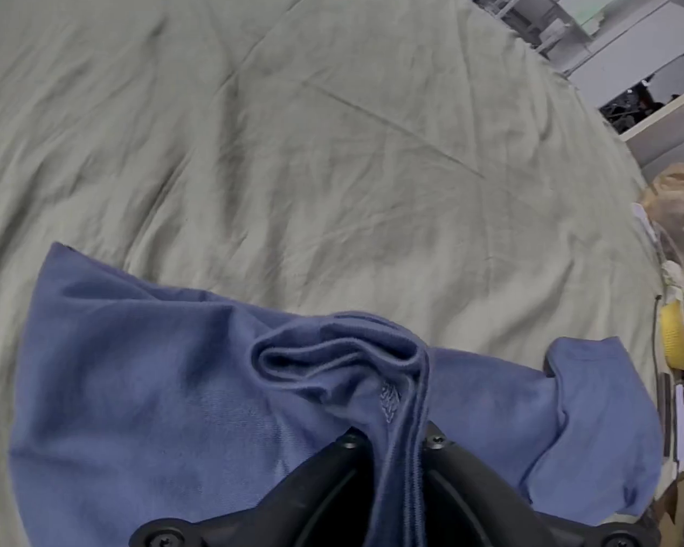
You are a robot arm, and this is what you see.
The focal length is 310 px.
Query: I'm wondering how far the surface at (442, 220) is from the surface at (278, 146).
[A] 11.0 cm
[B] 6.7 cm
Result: A
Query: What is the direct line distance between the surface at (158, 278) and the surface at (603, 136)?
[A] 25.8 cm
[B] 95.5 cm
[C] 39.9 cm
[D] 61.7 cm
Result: B
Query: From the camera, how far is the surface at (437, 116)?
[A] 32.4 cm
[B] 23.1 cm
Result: B
